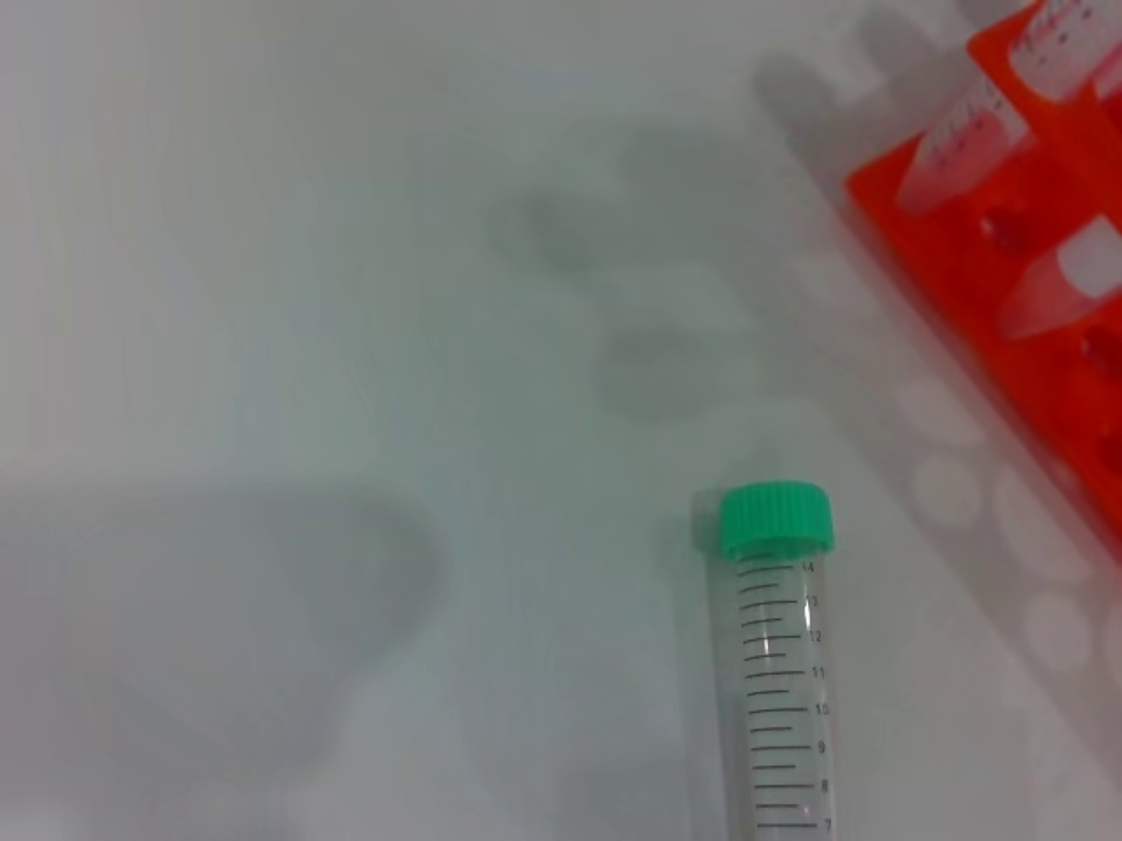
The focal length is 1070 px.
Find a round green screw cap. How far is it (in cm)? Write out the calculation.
Position in the image: (768, 517)
Opposite edges: (721, 519), (831, 519)
Apparent size = 831 - 721 = 110 px
Physical size ≈ 1.9 cm
Distance = focal length * physical size / apparent size = 1070 * 1.9 / 110 = 18.5 cm
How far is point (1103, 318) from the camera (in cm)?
23.3
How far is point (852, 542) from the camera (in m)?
0.203
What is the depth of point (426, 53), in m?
0.214
